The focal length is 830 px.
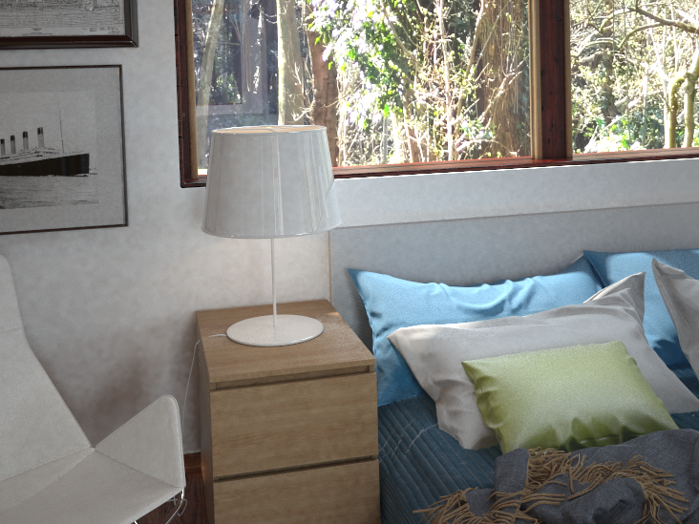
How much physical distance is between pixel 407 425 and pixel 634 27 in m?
1.73

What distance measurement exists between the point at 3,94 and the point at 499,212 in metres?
1.66

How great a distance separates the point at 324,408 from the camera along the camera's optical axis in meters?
2.23

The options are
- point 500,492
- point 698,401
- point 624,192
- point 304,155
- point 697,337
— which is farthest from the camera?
point 624,192

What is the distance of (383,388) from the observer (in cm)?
252

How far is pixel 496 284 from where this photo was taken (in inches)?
110

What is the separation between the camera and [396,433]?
7.95 feet

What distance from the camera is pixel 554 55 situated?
3.00 metres

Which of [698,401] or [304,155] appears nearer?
[304,155]

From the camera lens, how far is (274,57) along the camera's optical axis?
2.76 metres

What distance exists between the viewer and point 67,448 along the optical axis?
7.36ft

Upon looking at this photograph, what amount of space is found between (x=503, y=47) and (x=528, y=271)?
81cm

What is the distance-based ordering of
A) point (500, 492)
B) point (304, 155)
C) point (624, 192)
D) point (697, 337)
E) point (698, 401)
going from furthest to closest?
1. point (624, 192)
2. point (697, 337)
3. point (698, 401)
4. point (304, 155)
5. point (500, 492)

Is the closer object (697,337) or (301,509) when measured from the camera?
(301,509)

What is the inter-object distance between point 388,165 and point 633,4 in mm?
1133

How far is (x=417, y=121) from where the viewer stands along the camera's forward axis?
2932 millimetres

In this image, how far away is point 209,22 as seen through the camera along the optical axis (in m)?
2.69

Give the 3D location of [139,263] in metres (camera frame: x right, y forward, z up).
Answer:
(-0.66, 2.67, 0.00)

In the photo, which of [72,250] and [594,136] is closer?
[72,250]

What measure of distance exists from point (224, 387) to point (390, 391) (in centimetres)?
55

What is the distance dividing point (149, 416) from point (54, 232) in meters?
0.77

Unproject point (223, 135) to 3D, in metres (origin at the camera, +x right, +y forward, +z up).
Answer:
(-0.34, 2.25, 0.34)

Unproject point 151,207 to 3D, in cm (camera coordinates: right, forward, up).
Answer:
(-63, 264, 17)
